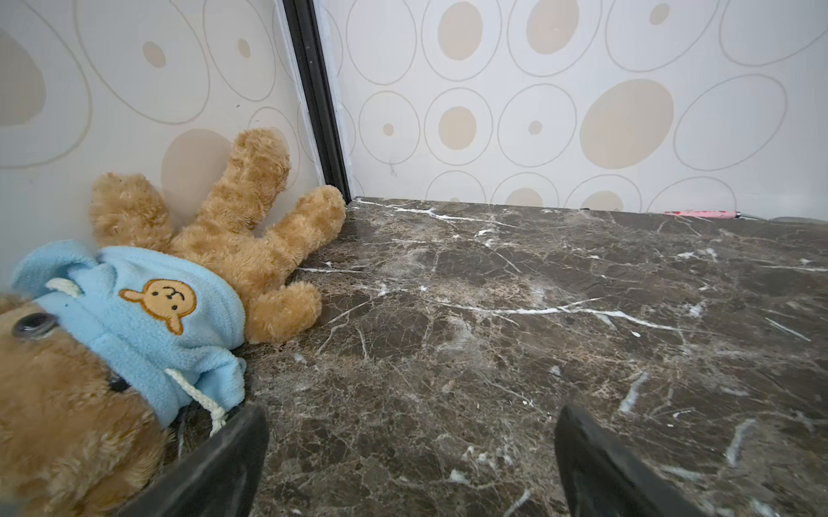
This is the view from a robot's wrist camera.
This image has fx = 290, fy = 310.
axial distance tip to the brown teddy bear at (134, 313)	7.8cm
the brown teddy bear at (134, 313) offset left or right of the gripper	left by 16.4cm
